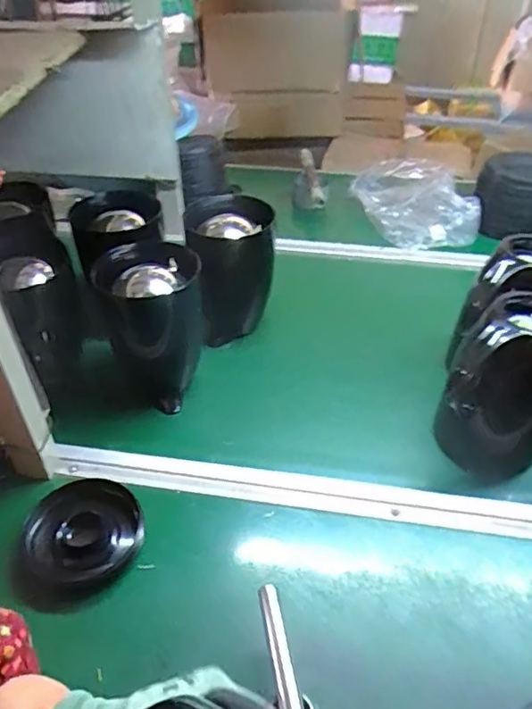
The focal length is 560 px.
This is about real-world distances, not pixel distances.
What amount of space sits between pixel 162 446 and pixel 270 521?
6.82 inches

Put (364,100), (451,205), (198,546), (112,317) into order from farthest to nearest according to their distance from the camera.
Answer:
(364,100)
(451,205)
(112,317)
(198,546)

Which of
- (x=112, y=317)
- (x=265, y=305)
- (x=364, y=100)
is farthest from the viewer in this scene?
(x=364, y=100)

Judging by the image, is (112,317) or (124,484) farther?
(112,317)

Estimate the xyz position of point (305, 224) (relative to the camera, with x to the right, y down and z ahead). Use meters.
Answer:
(0.090, -0.296, 1.272)

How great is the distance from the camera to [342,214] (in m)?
1.24

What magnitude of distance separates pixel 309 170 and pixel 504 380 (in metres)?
0.70

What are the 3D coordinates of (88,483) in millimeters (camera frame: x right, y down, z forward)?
(-200, 145, 629)

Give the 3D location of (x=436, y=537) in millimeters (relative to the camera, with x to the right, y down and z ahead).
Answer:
(187, 200, 611)

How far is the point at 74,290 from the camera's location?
2.317 feet

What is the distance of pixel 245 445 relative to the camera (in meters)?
0.71

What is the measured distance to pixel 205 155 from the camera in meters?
1.06

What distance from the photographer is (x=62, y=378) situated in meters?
0.73

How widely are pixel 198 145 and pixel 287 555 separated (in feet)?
2.59

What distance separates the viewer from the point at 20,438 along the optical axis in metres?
0.63

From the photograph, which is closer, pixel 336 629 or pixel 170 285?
pixel 336 629

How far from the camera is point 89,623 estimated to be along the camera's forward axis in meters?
0.54

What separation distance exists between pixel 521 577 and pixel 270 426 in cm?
32.9

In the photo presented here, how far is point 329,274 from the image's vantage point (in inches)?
38.22

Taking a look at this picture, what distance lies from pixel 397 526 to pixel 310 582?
12.0 cm

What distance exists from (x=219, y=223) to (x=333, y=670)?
557mm

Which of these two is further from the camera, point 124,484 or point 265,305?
point 265,305

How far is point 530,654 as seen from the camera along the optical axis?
0.52 metres
